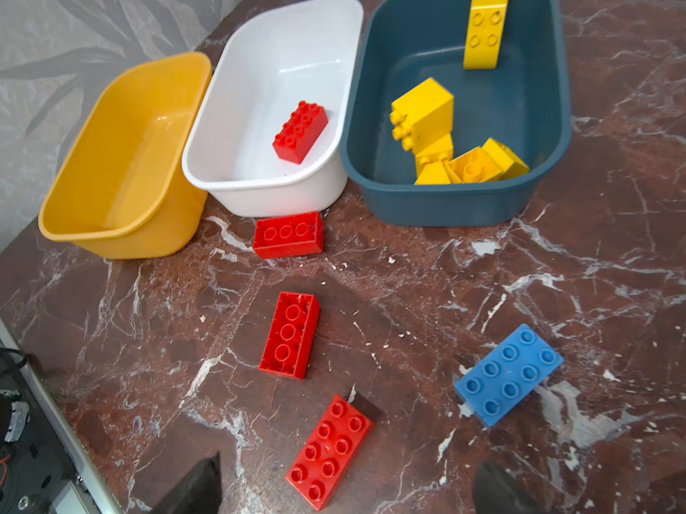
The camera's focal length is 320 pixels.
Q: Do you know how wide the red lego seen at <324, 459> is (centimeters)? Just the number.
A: 3
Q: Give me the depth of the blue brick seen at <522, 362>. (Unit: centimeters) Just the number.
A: 21
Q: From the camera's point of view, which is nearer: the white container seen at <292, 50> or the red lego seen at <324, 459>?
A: red lego
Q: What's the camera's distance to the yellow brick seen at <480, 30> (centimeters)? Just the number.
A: 32
